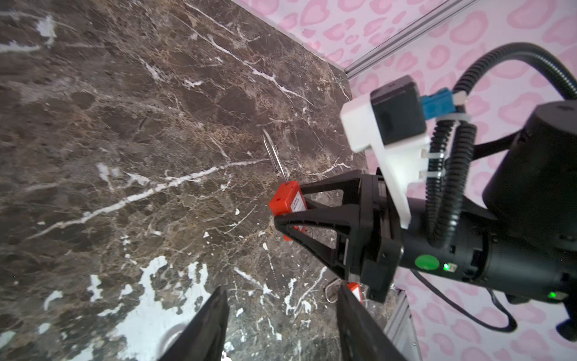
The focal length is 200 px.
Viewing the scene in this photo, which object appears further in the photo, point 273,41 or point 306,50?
point 306,50

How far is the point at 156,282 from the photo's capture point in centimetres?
20.2

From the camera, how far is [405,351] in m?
0.598

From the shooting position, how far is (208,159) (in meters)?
0.269

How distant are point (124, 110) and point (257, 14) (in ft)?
1.092

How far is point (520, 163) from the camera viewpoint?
0.405 ft

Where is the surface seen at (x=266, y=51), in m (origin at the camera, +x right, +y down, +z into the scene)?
(-0.044, -0.242, 0.407)

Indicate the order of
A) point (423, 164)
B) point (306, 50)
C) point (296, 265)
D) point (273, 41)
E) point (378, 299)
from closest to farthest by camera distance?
1. point (423, 164)
2. point (378, 299)
3. point (296, 265)
4. point (273, 41)
5. point (306, 50)

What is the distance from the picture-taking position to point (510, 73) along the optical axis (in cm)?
51.2

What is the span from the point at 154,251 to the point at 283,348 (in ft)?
0.749

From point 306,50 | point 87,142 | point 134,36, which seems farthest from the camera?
point 306,50

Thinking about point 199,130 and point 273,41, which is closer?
point 199,130

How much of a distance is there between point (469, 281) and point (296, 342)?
264 mm

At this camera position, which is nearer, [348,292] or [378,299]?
[348,292]

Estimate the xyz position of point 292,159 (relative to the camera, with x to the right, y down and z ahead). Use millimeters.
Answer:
(6, -39, 398)

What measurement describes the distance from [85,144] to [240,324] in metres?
0.253

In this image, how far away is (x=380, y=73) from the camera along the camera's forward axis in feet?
2.277

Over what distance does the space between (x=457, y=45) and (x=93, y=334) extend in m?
0.871

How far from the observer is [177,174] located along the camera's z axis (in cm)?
23.7

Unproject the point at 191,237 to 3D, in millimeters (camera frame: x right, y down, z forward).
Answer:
(-115, 62, 235)

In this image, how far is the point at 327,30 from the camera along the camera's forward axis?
543 mm

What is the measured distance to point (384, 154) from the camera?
13.5cm

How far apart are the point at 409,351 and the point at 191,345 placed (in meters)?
0.803
